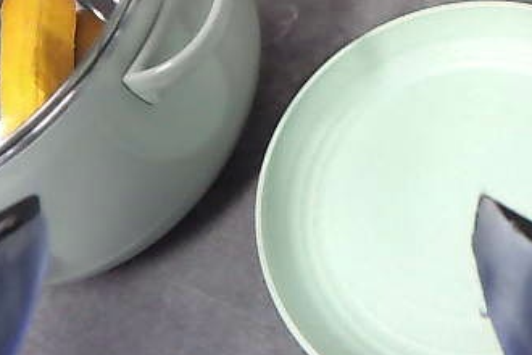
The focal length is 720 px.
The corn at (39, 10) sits 13 inches from the gripper's fingertips.
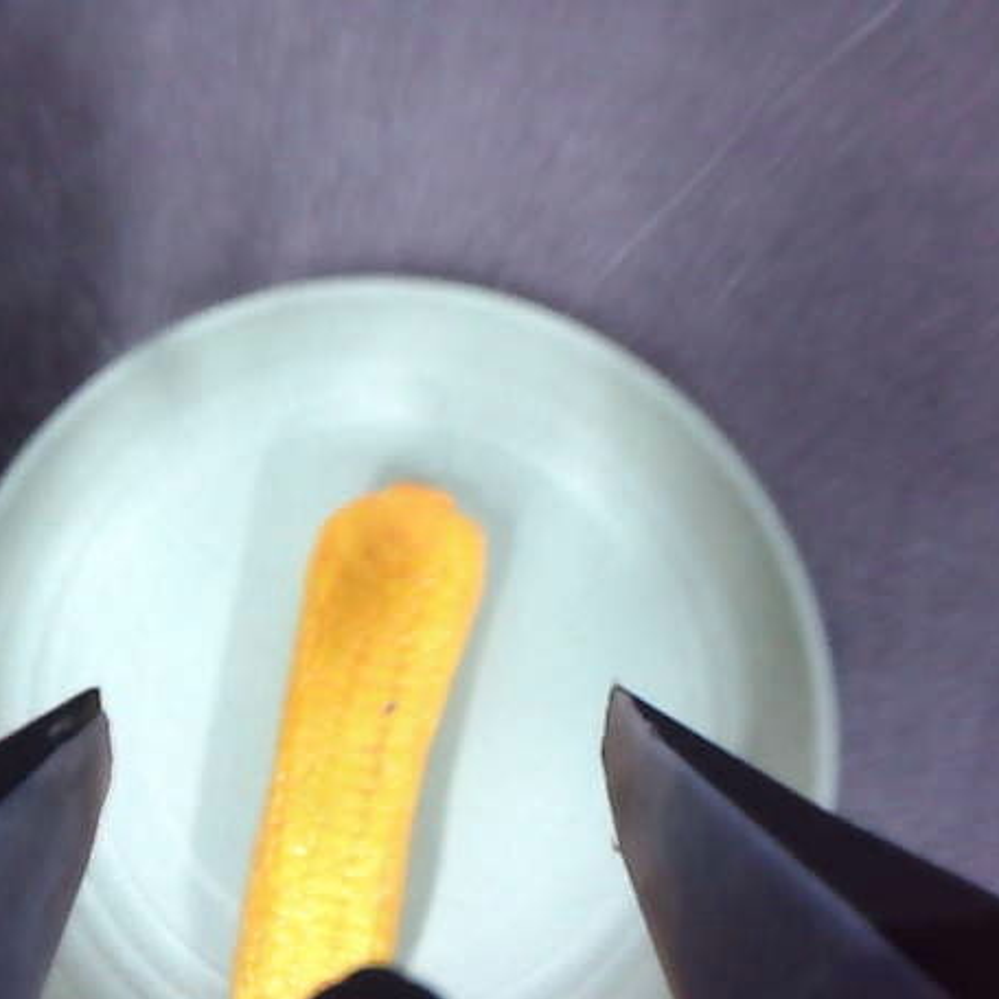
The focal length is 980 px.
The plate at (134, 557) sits 5 inches from the gripper's fingertips.
